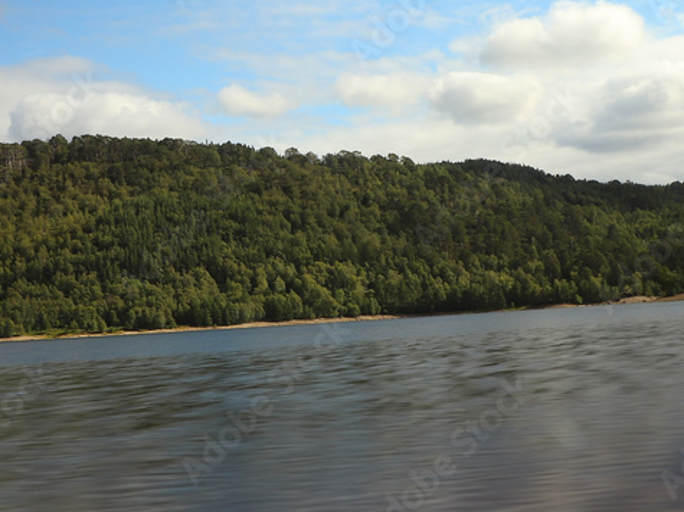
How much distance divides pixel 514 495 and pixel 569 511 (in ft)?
5.72

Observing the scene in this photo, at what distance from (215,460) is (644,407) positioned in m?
14.0

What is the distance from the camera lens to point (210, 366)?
75823 mm

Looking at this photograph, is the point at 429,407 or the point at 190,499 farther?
the point at 429,407

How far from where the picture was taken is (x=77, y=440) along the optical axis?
30286 millimetres

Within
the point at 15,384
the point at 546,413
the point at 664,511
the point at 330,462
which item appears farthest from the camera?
the point at 15,384

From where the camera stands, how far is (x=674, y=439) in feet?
71.4

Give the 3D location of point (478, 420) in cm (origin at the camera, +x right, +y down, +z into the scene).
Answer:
(445, 536, 2811)

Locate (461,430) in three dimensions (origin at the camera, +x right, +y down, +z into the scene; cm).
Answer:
(358, 524, 2592)

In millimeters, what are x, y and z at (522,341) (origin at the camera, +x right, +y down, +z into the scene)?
(16713, 7965, 79951)

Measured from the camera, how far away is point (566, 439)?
2304 centimetres

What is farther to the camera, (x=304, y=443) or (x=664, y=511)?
(x=304, y=443)

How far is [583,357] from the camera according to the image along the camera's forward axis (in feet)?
175

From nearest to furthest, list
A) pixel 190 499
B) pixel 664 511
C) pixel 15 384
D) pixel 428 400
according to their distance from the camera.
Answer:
1. pixel 664 511
2. pixel 190 499
3. pixel 428 400
4. pixel 15 384

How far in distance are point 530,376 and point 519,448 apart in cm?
2172

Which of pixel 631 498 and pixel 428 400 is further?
pixel 428 400

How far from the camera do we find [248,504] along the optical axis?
58.8 ft

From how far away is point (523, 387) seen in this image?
125ft

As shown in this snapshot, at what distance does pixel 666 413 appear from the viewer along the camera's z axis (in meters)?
26.4

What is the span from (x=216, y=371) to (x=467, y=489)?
5116 cm

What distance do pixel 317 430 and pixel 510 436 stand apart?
709 centimetres

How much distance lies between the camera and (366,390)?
4231cm

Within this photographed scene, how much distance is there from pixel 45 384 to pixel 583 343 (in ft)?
138
